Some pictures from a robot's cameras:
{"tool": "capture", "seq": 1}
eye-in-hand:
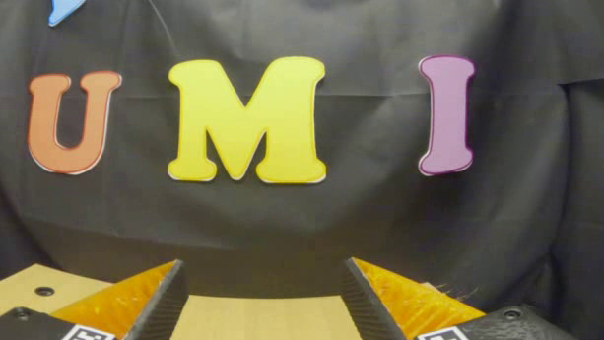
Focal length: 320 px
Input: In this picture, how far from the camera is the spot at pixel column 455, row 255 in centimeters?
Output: 72.9
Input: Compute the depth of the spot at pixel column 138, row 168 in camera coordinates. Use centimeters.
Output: 65.5
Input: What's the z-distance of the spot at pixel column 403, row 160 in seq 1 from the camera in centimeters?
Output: 68.3
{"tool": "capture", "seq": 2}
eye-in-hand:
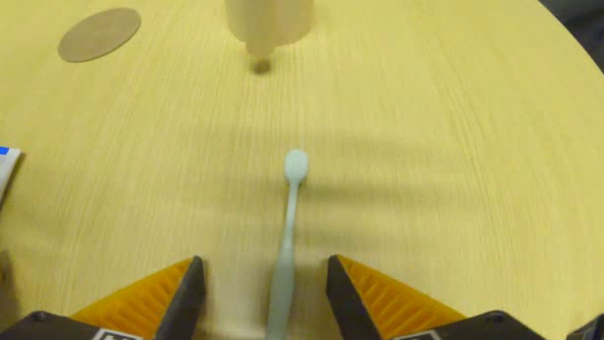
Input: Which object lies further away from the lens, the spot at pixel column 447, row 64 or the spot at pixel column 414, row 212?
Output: spot at pixel column 447, row 64
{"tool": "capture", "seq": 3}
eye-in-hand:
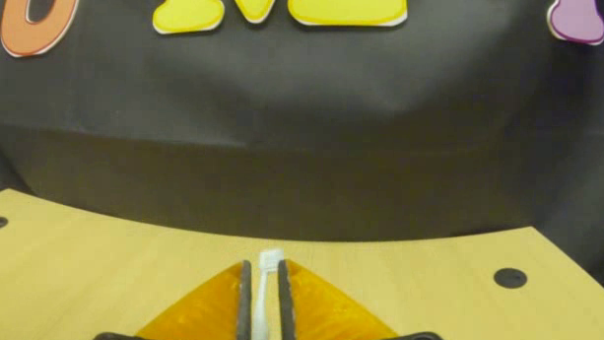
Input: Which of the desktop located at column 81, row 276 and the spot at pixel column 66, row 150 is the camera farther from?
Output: spot at pixel column 66, row 150
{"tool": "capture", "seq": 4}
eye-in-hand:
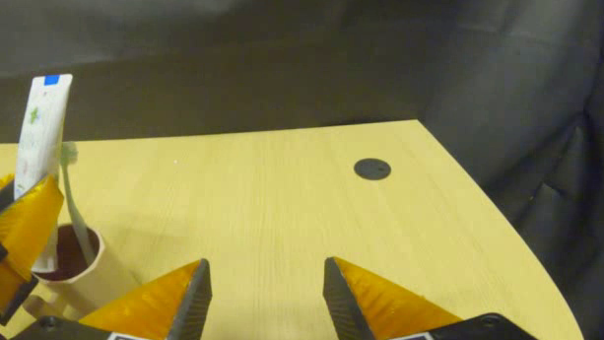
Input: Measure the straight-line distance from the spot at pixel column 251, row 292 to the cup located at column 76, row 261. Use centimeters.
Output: 17.7
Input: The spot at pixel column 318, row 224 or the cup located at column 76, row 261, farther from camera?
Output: spot at pixel column 318, row 224
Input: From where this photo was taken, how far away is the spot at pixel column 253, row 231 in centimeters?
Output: 36.4
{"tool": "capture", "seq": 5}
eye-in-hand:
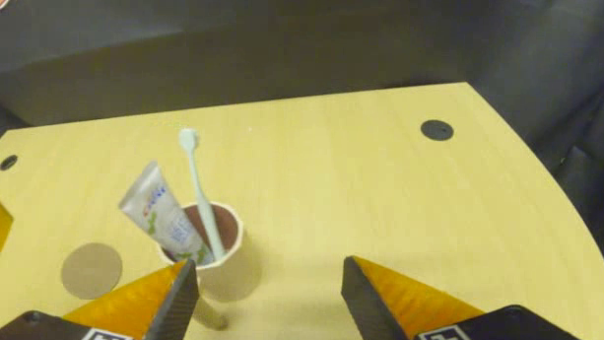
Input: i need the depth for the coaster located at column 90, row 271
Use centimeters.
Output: 32.0
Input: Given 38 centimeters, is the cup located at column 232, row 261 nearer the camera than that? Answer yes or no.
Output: Yes.
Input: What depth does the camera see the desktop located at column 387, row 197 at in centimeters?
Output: 39.7
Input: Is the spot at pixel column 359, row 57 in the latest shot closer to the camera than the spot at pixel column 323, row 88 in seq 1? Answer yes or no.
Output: Yes.
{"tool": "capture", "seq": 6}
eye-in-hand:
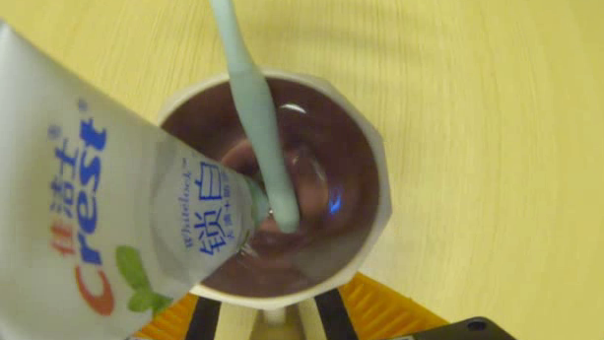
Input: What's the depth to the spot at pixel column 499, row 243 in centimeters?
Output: 20.9
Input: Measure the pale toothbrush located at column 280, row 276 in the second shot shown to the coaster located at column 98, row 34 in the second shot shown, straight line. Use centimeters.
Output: 28.9
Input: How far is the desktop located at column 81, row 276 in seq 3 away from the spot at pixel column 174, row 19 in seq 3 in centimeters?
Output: 41.0
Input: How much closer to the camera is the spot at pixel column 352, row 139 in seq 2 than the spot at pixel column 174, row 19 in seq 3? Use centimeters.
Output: 15.7
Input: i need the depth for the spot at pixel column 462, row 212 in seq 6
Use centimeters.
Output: 20.7
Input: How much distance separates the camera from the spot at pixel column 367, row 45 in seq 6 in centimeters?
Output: 20.8
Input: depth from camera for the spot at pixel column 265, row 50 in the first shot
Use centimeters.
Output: 67.0
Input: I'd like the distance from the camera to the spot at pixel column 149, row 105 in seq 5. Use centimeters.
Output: 54.0
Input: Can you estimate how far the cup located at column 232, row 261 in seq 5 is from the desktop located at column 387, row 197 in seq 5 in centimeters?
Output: 22.8
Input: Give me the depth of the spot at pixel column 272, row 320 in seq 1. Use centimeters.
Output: 61.9
